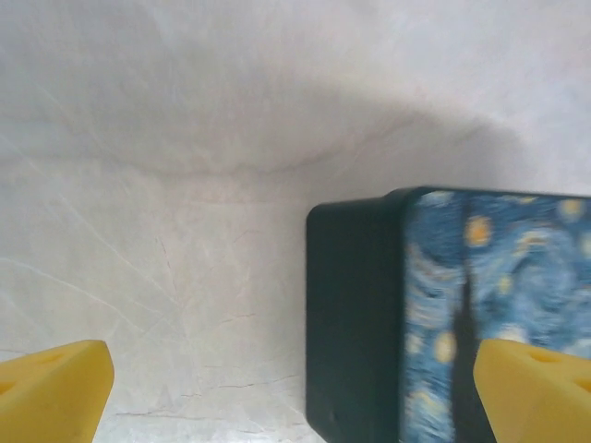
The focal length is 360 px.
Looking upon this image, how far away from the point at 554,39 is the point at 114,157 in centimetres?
36.2

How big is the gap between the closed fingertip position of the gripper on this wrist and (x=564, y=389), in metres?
0.056

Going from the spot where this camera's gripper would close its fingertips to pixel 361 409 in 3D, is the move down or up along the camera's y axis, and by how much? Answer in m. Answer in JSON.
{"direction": "down", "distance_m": 0.040}

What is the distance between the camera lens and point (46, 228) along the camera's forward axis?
0.142m

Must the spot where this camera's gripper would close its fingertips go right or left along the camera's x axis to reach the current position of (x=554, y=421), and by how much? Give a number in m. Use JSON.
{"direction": "right", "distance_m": 0.049}

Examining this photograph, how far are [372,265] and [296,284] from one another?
0.196 feet

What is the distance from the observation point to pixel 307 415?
191mm

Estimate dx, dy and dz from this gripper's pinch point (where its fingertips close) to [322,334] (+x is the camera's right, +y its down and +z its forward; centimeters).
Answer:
(1.5, 1.9, 8.2)

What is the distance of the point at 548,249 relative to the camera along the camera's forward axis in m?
0.166

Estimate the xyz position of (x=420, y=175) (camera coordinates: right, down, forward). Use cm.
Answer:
(8.4, -3.0, 23.3)

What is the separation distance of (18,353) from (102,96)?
10.8 centimetres

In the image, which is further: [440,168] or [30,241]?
[440,168]

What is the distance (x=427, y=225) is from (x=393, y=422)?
0.235ft

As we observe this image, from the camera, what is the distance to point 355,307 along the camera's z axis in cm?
15.1

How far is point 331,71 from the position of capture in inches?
8.02

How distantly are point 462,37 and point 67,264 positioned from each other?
281mm

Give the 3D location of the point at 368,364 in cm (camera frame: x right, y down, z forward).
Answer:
(3.1, 5.6, 14.2)

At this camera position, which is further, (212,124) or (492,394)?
(212,124)

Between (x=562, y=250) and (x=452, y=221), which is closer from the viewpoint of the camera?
(x=452, y=221)

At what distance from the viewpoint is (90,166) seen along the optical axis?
0.149 metres

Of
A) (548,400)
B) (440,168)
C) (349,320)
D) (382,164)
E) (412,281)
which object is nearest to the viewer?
(548,400)

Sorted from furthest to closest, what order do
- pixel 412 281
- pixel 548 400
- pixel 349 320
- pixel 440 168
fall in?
pixel 440 168, pixel 349 320, pixel 412 281, pixel 548 400

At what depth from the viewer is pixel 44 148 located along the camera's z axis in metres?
0.142

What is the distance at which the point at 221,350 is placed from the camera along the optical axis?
17.3 centimetres

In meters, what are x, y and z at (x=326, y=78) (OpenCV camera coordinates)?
(0.020, -0.081, 0.202)

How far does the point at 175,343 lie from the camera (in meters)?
0.163

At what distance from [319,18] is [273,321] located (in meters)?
0.167
